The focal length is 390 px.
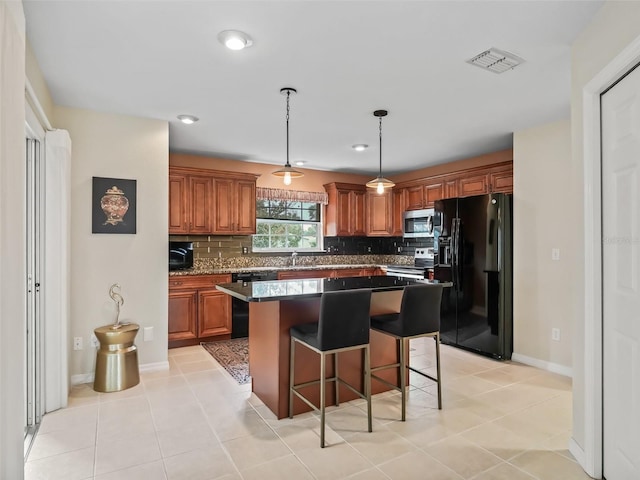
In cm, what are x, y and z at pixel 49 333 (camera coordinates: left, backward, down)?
(204, -292, 71)

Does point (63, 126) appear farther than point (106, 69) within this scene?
Yes

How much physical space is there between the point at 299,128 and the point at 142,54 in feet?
6.12

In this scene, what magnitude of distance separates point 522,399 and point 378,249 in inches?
164

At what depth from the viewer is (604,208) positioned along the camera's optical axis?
6.79ft

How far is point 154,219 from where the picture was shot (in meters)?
3.76

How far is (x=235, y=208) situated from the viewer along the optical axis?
5320 millimetres

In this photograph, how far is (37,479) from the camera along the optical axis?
2064 mm

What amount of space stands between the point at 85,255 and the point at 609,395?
13.0 feet

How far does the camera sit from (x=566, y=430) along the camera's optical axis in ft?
8.49

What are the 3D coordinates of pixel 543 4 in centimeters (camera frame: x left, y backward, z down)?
(-115, -199, -121)

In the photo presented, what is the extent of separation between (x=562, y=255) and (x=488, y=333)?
3.65 ft

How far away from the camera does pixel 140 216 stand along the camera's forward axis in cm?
370

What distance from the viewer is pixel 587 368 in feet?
7.02

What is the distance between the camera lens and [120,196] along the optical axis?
3.59 meters

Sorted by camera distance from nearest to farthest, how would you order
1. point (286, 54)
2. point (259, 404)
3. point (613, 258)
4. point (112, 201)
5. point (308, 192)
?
1. point (613, 258)
2. point (286, 54)
3. point (259, 404)
4. point (112, 201)
5. point (308, 192)

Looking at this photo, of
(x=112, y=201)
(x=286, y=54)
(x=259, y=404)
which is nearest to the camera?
(x=286, y=54)

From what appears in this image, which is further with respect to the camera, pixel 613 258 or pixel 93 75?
pixel 93 75

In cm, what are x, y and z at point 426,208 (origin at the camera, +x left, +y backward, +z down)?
(-159, -577, -47)

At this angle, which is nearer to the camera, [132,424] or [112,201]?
[132,424]

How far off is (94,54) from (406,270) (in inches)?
176

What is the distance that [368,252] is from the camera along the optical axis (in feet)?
23.0

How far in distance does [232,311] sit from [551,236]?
372 cm
